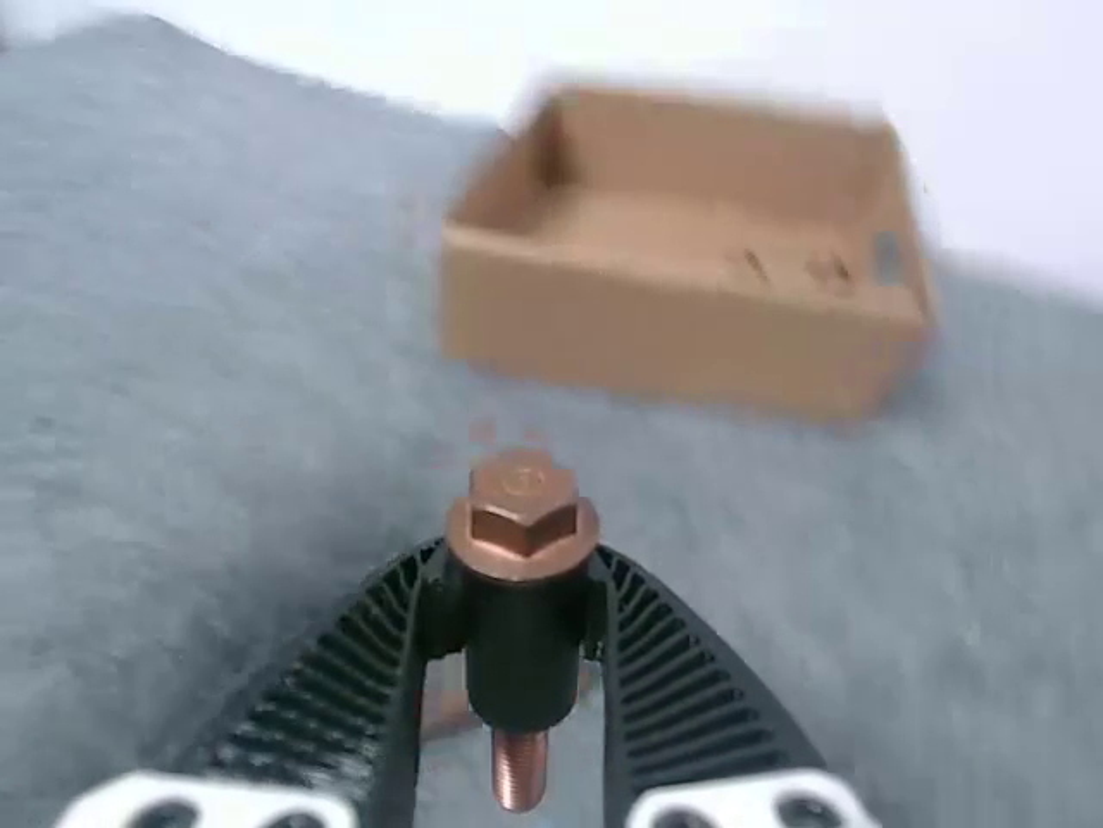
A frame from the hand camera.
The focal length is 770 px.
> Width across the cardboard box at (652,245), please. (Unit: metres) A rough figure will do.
roughly 0.20 m
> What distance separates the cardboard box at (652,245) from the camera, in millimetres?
roughly 427 mm
